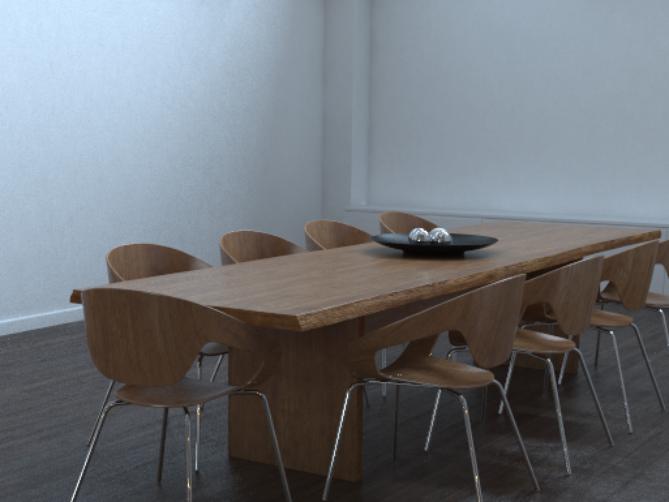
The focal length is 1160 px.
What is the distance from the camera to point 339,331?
14.3 feet

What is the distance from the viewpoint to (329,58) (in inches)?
405

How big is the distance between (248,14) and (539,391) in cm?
460

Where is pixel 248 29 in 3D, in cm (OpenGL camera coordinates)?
(-69, 178, -932)

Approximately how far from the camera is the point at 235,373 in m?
4.62

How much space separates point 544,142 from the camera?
966 cm

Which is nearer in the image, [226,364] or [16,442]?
[16,442]

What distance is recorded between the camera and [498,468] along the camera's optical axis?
4590 mm

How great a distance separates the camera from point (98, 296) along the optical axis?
3630 mm

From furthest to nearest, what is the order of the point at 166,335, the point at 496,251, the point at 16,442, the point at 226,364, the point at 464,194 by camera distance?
the point at 464,194
the point at 226,364
the point at 496,251
the point at 16,442
the point at 166,335

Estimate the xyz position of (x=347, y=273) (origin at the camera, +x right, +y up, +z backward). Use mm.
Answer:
(51, -90, -4671)

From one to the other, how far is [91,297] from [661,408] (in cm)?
310

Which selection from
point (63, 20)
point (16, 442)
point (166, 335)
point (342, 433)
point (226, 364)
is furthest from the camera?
point (63, 20)

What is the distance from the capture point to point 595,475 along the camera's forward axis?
14.9 feet

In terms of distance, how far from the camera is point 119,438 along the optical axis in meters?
4.90

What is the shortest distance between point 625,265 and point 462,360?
1.71 metres

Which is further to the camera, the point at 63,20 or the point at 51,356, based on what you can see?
the point at 63,20

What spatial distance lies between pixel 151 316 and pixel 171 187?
5.16m

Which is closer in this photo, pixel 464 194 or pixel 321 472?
pixel 321 472

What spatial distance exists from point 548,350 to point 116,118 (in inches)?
170

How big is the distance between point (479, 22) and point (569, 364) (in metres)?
4.29

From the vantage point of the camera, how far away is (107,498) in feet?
13.5

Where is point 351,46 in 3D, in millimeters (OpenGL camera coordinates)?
(141, 1779, -10173)
